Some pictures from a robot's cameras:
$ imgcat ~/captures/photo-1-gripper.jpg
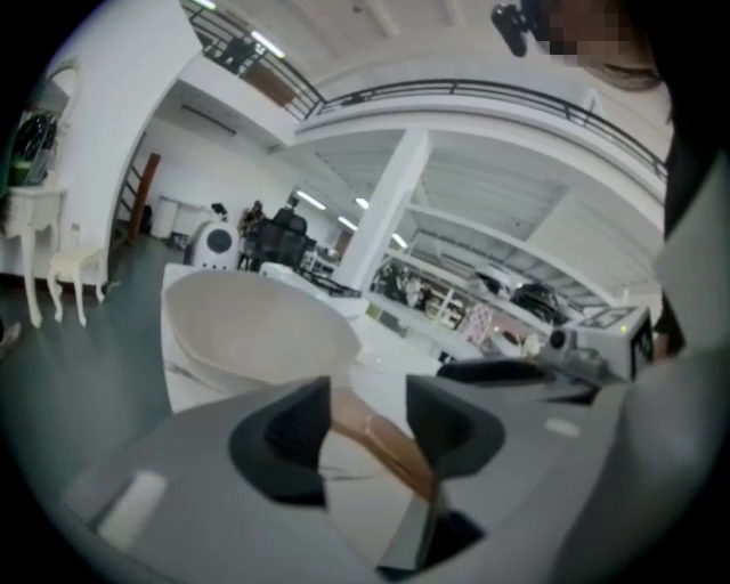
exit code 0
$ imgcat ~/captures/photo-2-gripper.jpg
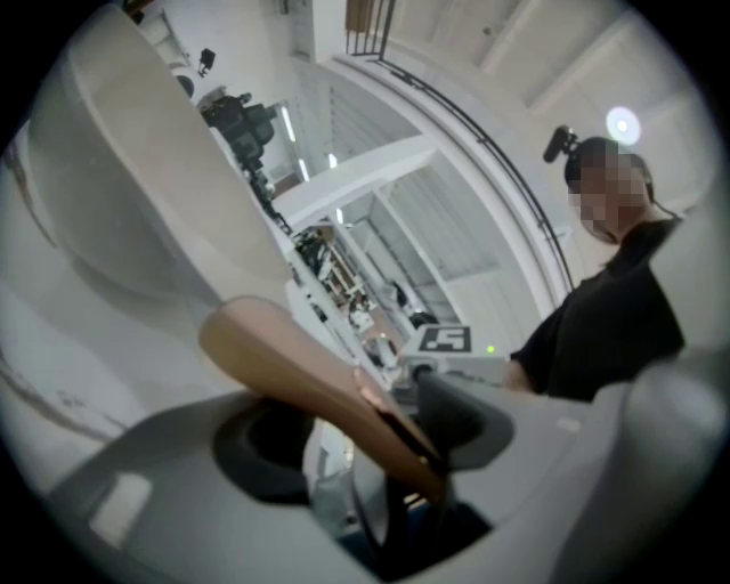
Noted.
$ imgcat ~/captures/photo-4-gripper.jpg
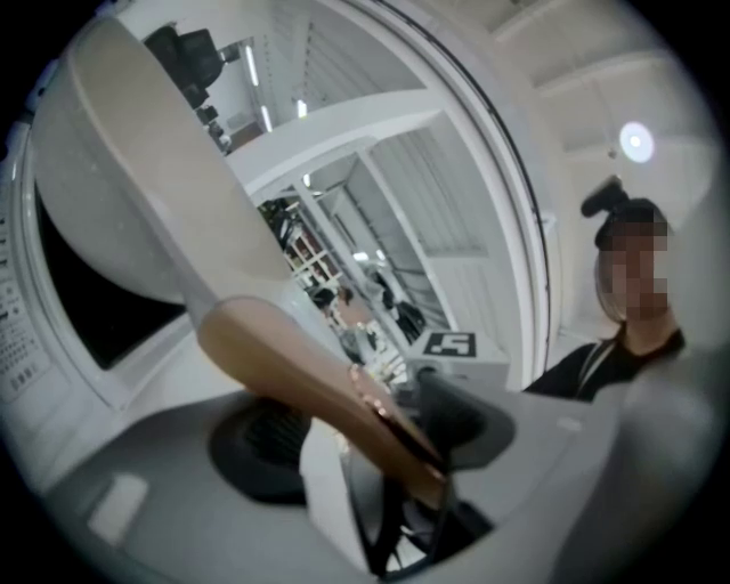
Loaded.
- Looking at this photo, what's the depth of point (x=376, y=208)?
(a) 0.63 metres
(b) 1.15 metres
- b
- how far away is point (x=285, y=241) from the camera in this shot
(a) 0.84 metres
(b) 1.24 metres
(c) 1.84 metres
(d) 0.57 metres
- b
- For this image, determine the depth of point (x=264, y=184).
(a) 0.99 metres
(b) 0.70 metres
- b
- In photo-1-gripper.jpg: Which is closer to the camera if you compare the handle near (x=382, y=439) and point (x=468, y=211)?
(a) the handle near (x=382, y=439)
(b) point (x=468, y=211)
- a
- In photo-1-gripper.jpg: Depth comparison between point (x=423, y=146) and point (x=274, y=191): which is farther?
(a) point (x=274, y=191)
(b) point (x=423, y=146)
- a
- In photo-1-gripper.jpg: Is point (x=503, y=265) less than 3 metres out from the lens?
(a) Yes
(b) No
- a
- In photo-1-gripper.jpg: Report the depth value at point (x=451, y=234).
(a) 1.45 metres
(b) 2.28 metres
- a
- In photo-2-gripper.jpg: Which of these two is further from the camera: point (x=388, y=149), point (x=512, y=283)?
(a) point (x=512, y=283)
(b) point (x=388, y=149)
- a
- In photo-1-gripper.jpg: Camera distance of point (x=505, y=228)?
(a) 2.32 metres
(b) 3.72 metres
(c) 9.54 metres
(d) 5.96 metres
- a
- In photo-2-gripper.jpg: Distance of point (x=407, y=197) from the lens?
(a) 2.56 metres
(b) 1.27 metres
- a
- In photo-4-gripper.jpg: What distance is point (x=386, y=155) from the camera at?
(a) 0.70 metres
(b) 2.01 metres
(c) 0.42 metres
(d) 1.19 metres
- b
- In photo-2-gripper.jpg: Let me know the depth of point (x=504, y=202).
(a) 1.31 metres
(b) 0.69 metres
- a
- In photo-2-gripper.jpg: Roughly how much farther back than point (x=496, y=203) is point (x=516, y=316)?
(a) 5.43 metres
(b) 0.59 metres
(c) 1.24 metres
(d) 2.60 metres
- b
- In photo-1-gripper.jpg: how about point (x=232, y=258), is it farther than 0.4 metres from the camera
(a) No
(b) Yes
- b
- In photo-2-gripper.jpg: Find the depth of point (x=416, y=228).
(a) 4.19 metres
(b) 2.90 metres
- b
